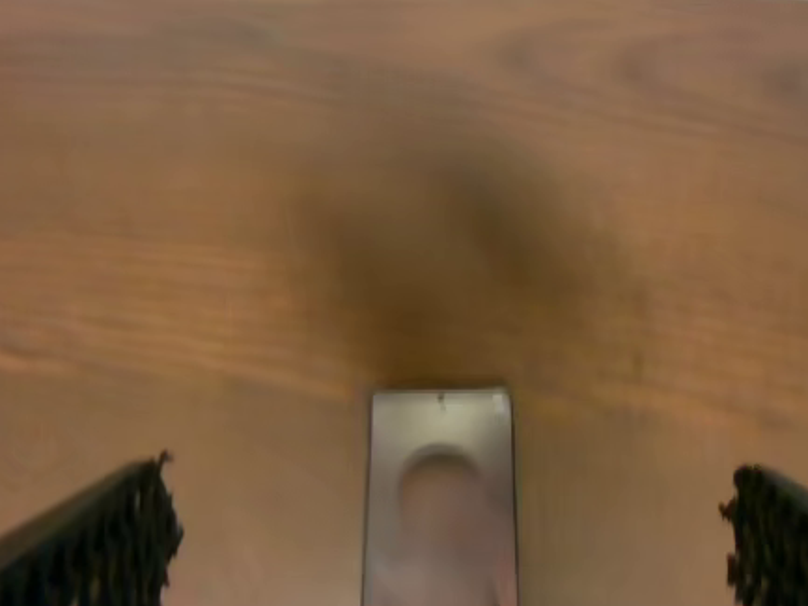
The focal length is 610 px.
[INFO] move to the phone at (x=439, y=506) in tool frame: Left 1.4 centimetres / down 16.9 centimetres / forward 16.1 centimetres
